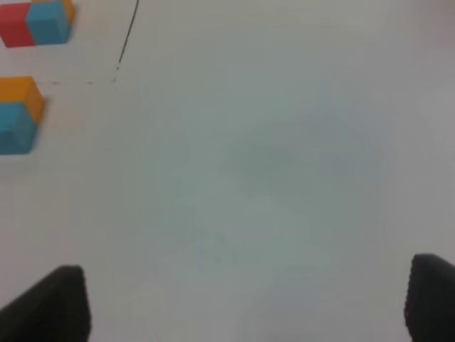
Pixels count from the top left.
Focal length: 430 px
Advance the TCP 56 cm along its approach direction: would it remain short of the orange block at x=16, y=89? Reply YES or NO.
NO
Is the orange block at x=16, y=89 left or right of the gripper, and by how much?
19.9 cm left to line up with the orange block at x=16, y=89.
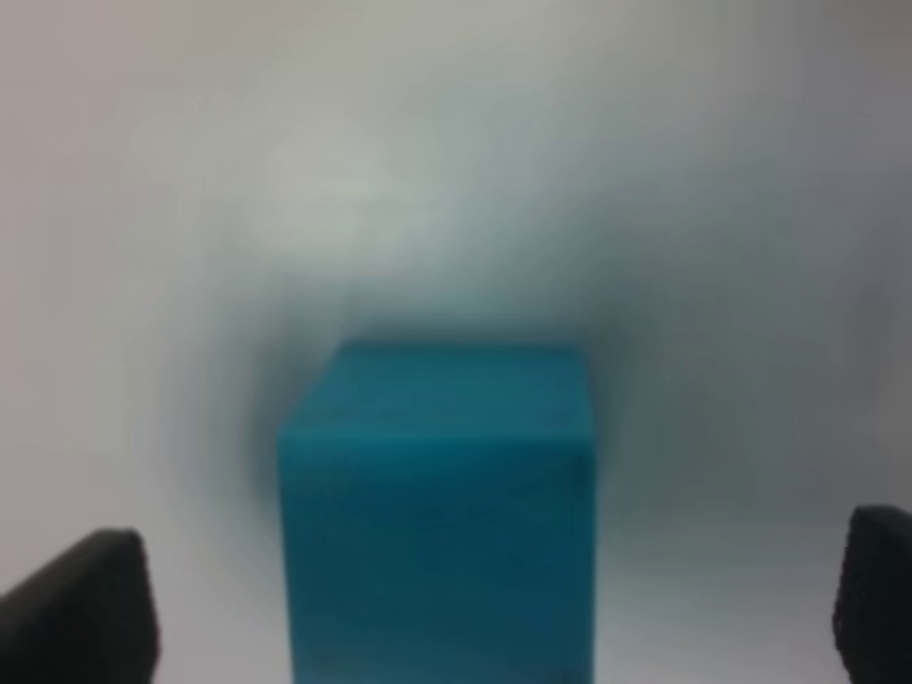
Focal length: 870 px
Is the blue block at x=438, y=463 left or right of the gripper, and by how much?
0.5 cm left to line up with the blue block at x=438, y=463.
